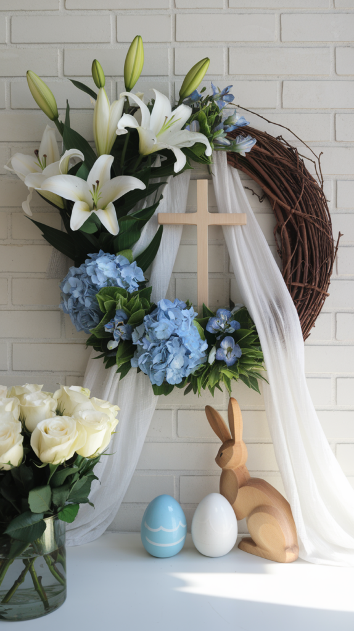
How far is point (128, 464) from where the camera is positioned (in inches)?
41.7

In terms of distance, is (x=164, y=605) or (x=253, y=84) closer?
(x=164, y=605)

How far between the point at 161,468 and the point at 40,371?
426 mm

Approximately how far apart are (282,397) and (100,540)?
0.59 metres

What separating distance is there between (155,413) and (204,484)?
0.23 metres

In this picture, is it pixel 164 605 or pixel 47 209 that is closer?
pixel 164 605

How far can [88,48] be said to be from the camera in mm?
1127

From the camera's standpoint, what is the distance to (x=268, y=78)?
1128mm

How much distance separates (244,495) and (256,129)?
0.93 m

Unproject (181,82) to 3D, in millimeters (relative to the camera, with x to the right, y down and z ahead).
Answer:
(11, -628, 1122)

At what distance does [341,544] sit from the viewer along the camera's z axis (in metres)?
0.98

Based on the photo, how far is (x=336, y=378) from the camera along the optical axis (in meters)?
1.14

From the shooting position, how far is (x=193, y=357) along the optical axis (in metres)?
0.91

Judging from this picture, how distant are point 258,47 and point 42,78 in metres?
0.59

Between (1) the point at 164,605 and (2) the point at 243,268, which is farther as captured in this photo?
(2) the point at 243,268

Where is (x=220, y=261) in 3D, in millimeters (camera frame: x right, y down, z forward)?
(119, -148, 1145)

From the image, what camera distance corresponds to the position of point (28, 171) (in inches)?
40.5

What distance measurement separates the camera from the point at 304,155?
3.73ft

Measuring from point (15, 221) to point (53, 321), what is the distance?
0.30m

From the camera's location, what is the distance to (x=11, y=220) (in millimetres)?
1155

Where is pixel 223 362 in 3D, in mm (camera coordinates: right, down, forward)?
(112, 114, 1006)
